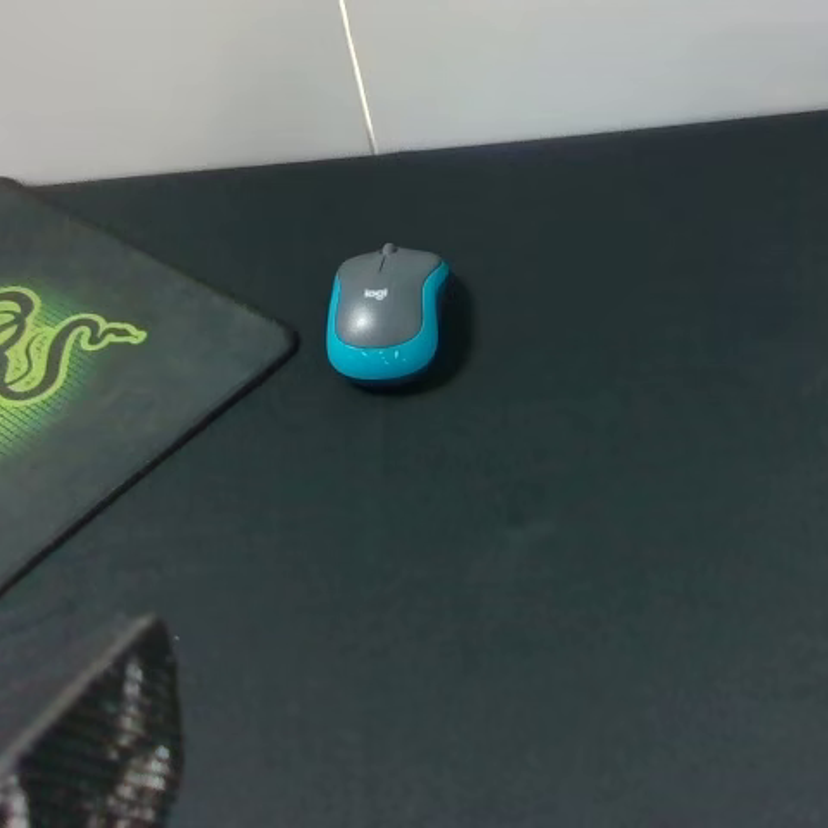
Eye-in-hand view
Is the mouse small enough across to fit a 0.87 inches opening? Reply YES or NO. -> NO
Quick one: depth of the mouse? A rough figure will do. -> approximately 20 inches
